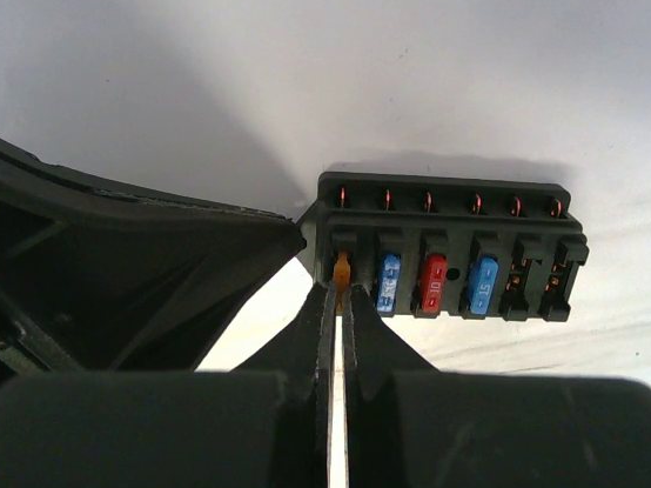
Input: gripper to the fuse at (434, 267): go left or go right?
[A] left [B] right
Output: B
